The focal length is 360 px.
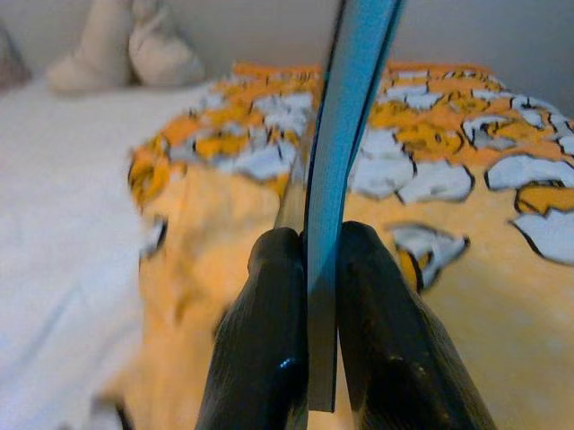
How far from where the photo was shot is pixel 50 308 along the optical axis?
329 millimetres

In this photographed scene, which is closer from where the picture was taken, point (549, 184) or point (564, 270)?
point (564, 270)

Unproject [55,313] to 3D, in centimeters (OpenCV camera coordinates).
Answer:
(-20.7, 9.0, 32.4)

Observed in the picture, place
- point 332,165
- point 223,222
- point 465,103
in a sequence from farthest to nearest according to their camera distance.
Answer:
1. point 465,103
2. point 223,222
3. point 332,165

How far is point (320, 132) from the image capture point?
0.247 feet

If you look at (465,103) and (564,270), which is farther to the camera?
(465,103)

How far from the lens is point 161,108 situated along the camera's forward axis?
87.6 cm

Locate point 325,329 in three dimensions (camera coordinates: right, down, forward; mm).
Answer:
(9, 27, 83)

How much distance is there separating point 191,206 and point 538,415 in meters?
0.335

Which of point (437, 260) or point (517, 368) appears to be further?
point (437, 260)

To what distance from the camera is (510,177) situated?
1.518 ft

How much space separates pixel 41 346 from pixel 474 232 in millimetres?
408

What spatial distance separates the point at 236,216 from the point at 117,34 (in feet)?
3.050

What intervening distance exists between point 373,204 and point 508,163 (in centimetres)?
22.4

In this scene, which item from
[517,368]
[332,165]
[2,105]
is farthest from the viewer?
[2,105]

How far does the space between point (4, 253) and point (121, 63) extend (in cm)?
85.0

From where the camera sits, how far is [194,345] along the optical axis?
0.243m

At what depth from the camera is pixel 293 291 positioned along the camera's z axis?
0.067 metres

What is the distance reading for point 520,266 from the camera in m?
0.321

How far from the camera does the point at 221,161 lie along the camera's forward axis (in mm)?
560

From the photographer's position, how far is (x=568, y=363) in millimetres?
241

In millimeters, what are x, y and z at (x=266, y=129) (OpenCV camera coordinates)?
(-38, -157, 687)

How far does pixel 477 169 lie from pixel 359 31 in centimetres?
49.2
